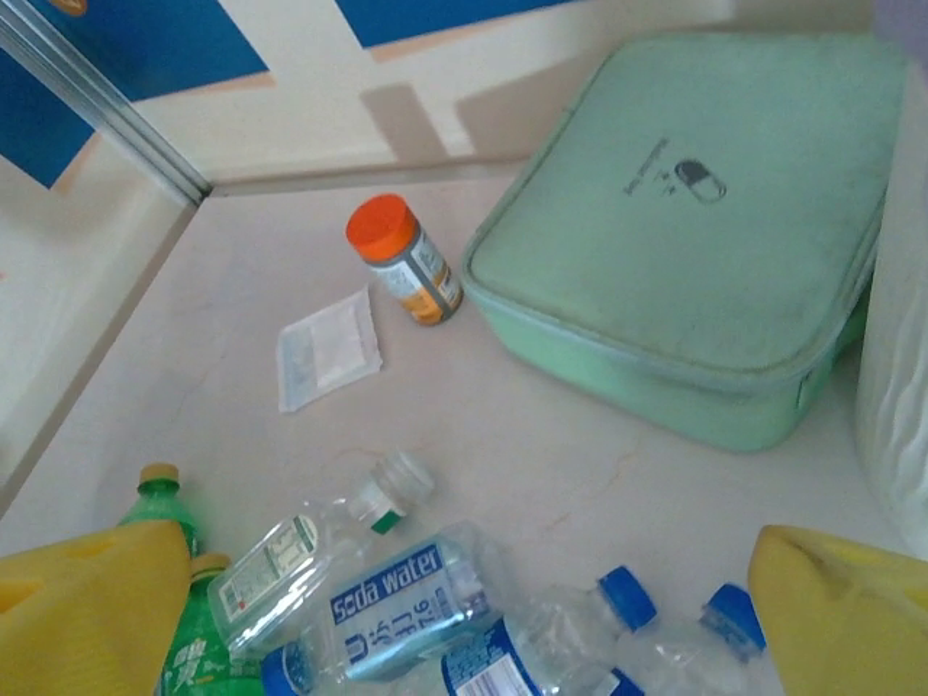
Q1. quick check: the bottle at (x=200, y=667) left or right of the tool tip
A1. left

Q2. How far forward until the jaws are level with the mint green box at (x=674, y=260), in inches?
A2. 9.5 inches

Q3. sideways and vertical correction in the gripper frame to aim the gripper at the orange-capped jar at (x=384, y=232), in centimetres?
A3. left by 5.9 centimetres, then down by 3.7 centimetres

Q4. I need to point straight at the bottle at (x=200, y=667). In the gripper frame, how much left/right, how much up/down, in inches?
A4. left by 6.4 inches, then down by 10.2 inches

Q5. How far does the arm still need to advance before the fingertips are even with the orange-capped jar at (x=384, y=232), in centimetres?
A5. 33.1 centimetres

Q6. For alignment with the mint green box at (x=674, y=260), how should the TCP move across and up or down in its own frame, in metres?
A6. right by 0.117 metres, then down by 0.028 metres

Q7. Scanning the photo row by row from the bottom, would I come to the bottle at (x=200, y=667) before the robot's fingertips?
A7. yes

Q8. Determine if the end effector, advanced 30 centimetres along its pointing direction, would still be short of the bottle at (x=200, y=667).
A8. no

